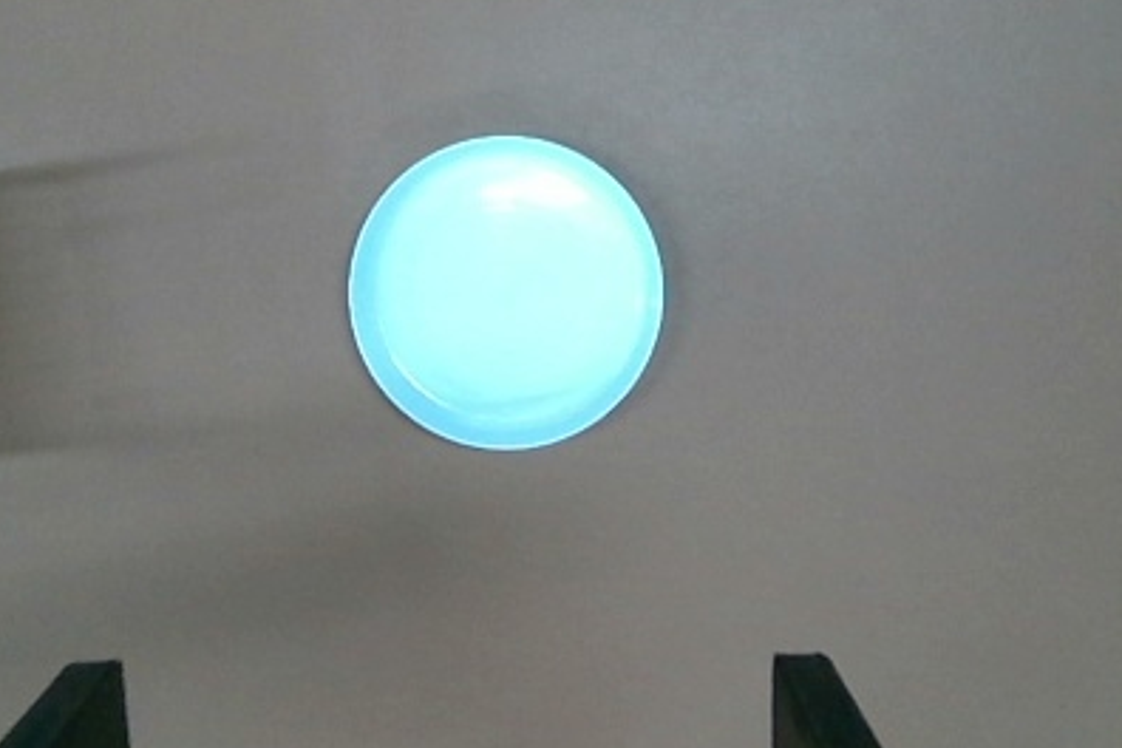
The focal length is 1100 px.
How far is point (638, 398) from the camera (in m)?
0.67
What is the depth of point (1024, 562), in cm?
66.9
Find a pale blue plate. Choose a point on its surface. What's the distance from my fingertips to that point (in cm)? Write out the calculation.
Where the fingertips would meet: at (450, 678), depth ≈ 16.4 cm
Pale blue plate: at (505, 262), depth ≈ 66.4 cm
Forward = object depth - fingertip depth = 66.4 - 16.4 = 50.0 cm
Right of the fingertips ≈ 0.1 cm
Down from the fingertips ≈ -7.0 cm
Straight-line distance = √(forward² + right² + down²) = √(50.0² + 0.1² + (-7.0)²) = 50.5 cm
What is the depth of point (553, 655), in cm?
67.7
